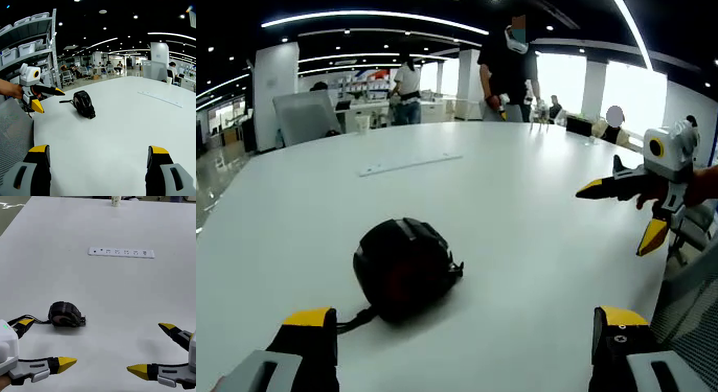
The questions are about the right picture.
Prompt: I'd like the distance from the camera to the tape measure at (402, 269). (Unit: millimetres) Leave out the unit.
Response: 160

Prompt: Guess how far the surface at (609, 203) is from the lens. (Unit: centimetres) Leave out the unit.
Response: 43.7

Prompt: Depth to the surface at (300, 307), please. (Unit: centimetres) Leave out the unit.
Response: 16.9

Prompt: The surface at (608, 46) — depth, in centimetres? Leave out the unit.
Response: 310.1

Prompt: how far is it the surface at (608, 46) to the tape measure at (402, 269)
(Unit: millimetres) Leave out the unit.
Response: 5522

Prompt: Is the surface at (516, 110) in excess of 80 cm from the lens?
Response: yes

